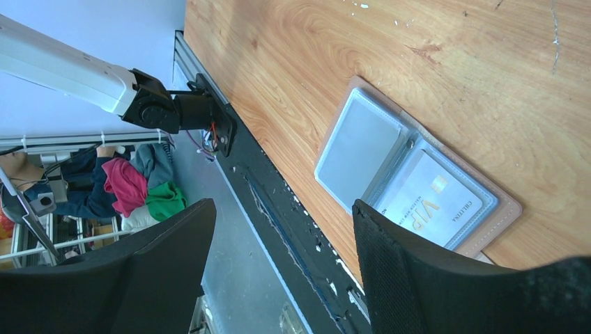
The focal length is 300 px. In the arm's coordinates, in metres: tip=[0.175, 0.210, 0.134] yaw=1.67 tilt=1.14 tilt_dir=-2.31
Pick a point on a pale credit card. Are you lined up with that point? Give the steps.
Pale credit card: at (427, 202)
Where the gripper would land if it went straight down: (414, 182)
Gap right in the picture ≈ 0.012 m
Gap up in the picture ≈ -0.013 m
Picture right, in the arm's axes = (cos(yaw), sin(yaw)) = (cos(1.67), sin(1.67)) = (-0.099, 0.995)
Picture up, in the arm's axes = (-sin(yaw), cos(yaw)) = (-0.995, -0.099)
Move = gap right × picture right + gap up × picture up = 0.012 × (-0.099, 0.995) + (-0.013) × (-0.995, -0.099) = (0.012, 0.013) m
Target = tip + move = (0.175, 0.210) + (0.012, 0.013) = (0.187, 0.223) m
Length of the move = √(0.012² + 0.013²) = 0.018 m
Lined up (within 0.02 m)? 0.018 < 0.02, so yes
